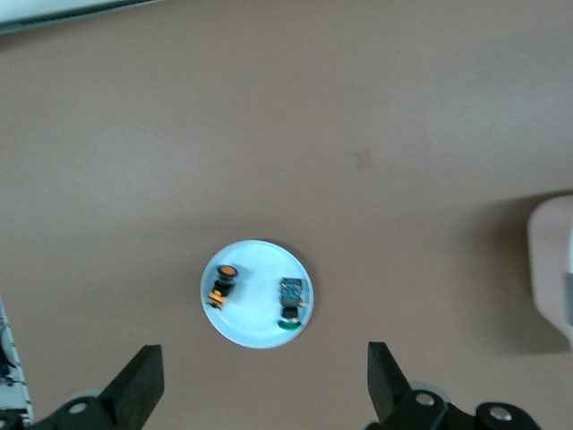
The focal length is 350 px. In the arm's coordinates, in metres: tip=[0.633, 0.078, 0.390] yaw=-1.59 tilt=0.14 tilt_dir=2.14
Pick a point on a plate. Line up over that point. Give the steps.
Plate: at (255, 325)
Going straight down, the gripper lands at: (312, 215)
Offset right in the picture ≈ -0.098 m
Offset up in the picture ≈ -0.188 m
Picture right, in the arm's axes = (cos(yaw), sin(yaw)) = (cos(-1.59), sin(-1.59)) = (-0.019, -1.000)
Picture up, in the arm's axes = (-sin(yaw), cos(yaw)) = (1.000, -0.019)
Move = offset right × picture right + offset up × picture up = -0.098 × (-0.019, -1.000) + (-0.188) × (1.000, -0.019) = (-0.186, 0.102) m
Target = tip + move = (0.633, 0.078) + (-0.186, 0.102) = (0.447, 0.180) m
Length of the move = √((-0.186)² + 0.102²) = 0.212 m
Lined up before the move (within 0.02 m)? 0.212 ≥ 0.02, so no
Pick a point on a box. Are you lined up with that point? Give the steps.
Box: at (554, 270)
Going straight down, the gripper lands at: (312, 215)
Offset right in the picture ≈ 0.312 m
Offset up in the picture ≈ -0.055 m
Picture right, in the arm's axes = (cos(yaw), sin(yaw)) = (cos(-1.59), sin(-1.59)) = (-0.019, -1.000)
Picture up, in the arm's axes = (-sin(yaw), cos(yaw)) = (1.000, -0.019)
Move = offset right × picture right + offset up × picture up = 0.312 × (-0.019, -1.000) + (-0.055) × (1.000, -0.019) = (-0.061, -0.311) m
Target = tip + move = (0.633, 0.078) + (-0.061, -0.311) = (0.572, -0.233) m
Length of the move = √((-0.061)² + (-0.311)²) = 0.317 m
Lined up (within 0.02 m)? 0.317 ≥ 0.02, so no
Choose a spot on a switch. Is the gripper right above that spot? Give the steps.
Switch: at (221, 285)
Going straight down, the gripper lands at: (312, 215)
Offset right in the picture ≈ -0.143 m
Offset up in the picture ≈ -0.105 m
Picture right, in the arm's axes = (cos(yaw), sin(yaw)) = (cos(-1.59), sin(-1.59)) = (-0.019, -1.000)
Picture up, in the arm's axes = (-sin(yaw), cos(yaw)) = (1.000, -0.019)
Move = offset right × picture right + offset up × picture up = -0.143 × (-0.019, -1.000) + (-0.105) × (1.000, -0.019) = (-0.102, 0.145) m
Target = tip + move = (0.633, 0.078) + (-0.102, 0.145) = (0.531, 0.223) m
Length of the move = √((-0.102)² + 0.145²) = 0.177 m
Lined up (within 0.02 m)? 0.177 ≥ 0.02, so no
